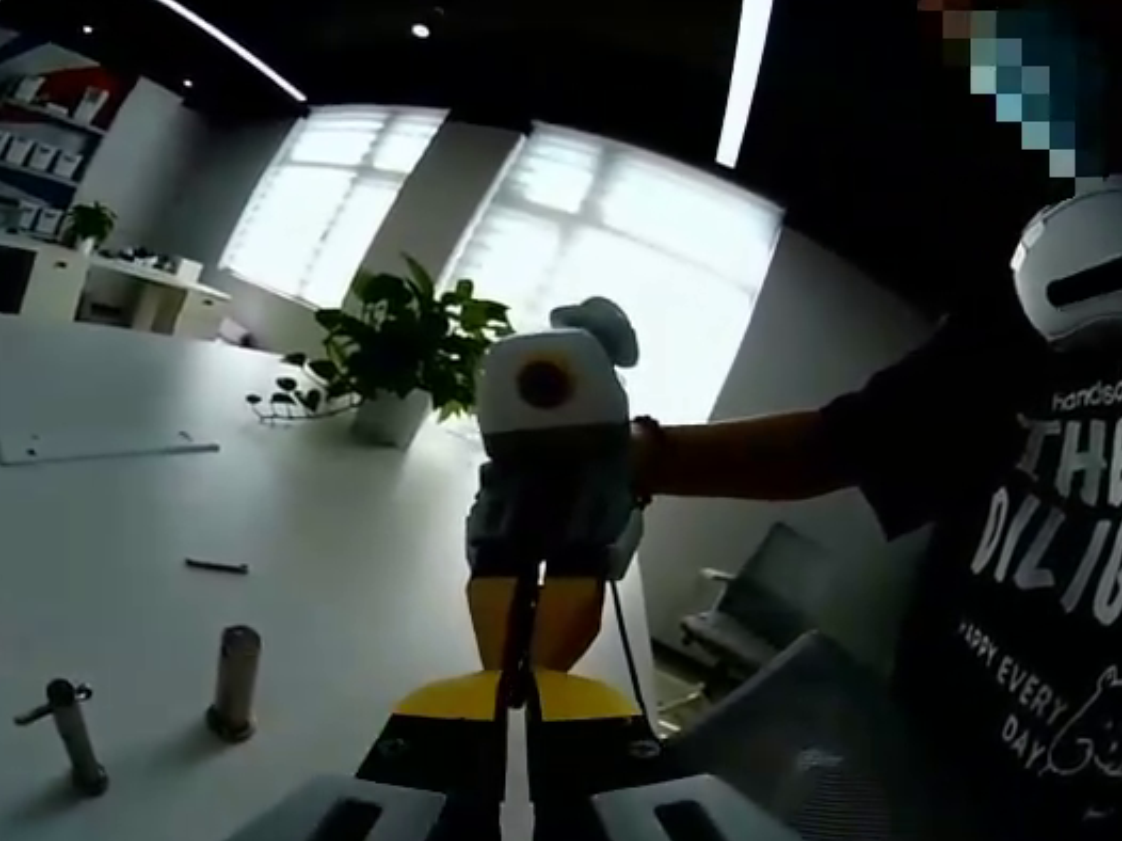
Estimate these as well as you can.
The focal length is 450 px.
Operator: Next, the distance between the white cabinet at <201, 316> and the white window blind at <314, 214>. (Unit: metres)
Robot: 1.269 metres
